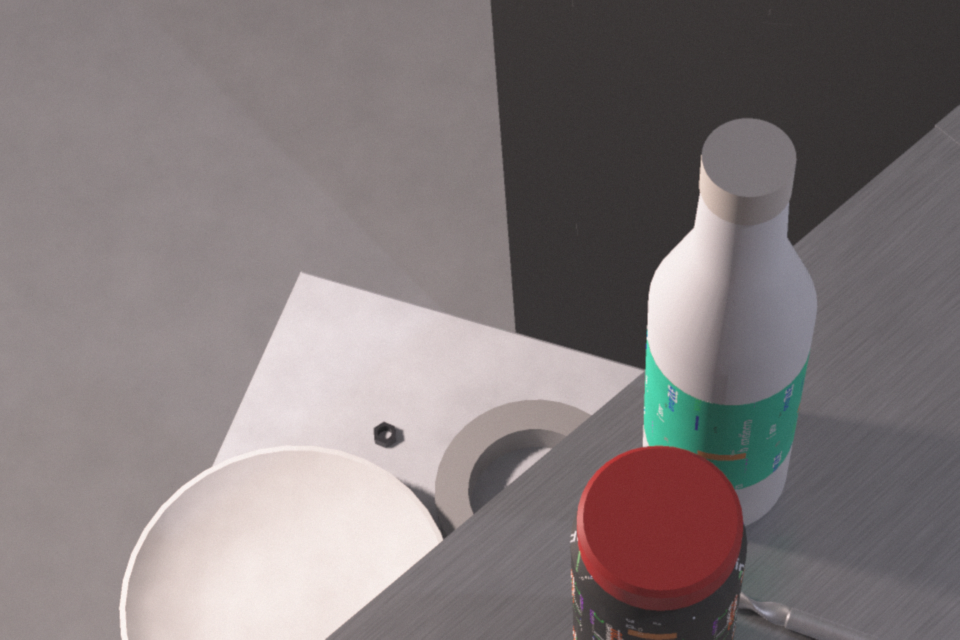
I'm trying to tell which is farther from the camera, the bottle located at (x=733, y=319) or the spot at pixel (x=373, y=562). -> The spot at pixel (x=373, y=562).
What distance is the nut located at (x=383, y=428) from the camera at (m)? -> Around 1.23 m.
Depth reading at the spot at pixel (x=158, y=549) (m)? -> Around 1.17 m.
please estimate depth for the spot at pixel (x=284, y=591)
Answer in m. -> Around 1.18 m.
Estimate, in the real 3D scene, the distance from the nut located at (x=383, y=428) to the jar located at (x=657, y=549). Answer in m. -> Around 0.55 m.
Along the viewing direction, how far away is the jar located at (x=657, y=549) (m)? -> Around 0.68 m.
